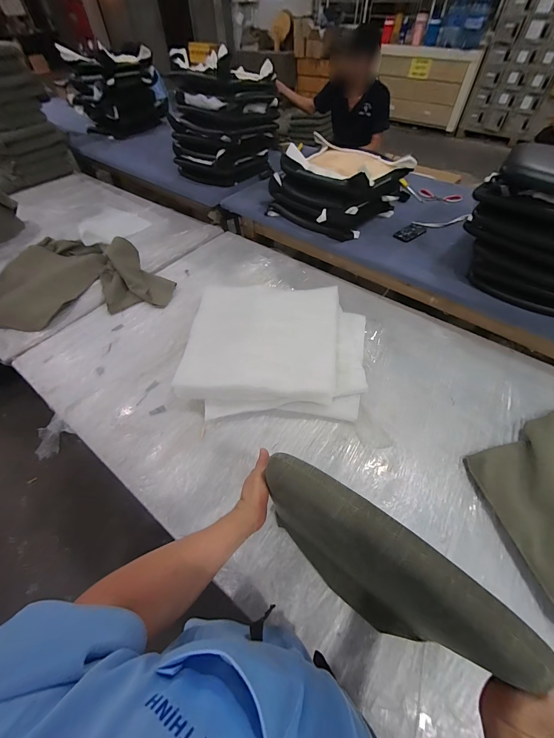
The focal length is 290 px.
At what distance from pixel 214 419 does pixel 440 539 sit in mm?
697

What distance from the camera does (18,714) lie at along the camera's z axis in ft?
0.51

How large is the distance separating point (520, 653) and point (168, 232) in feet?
6.31

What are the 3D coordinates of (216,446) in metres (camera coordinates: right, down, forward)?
(-0.185, 0.237, 0.889)

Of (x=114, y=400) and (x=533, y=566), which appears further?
(x=114, y=400)

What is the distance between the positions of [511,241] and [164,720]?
52.14 inches

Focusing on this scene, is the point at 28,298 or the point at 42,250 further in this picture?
the point at 42,250

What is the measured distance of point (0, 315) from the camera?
122.3 centimetres

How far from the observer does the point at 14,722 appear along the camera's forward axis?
0.494 feet

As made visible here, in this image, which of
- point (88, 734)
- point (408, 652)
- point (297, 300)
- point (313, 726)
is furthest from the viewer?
point (297, 300)

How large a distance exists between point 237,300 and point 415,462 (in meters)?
0.81

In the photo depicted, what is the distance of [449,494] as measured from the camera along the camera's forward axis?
79.4cm

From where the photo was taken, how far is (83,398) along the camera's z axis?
1018 millimetres

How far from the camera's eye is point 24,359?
113.2 centimetres

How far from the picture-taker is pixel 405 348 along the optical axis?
42.95 inches

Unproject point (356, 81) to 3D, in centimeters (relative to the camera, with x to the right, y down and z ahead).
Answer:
(49.1, -177.0, 179.2)

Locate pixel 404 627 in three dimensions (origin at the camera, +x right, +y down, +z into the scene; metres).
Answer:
(0.266, 0.540, 0.608)

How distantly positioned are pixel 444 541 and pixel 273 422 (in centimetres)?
54.6

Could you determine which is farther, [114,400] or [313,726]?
[114,400]

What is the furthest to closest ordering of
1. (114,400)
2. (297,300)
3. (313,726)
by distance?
(297,300), (114,400), (313,726)

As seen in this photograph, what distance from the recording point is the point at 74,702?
0.17 metres

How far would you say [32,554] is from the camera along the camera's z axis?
128.5 centimetres

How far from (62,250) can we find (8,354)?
2.176ft
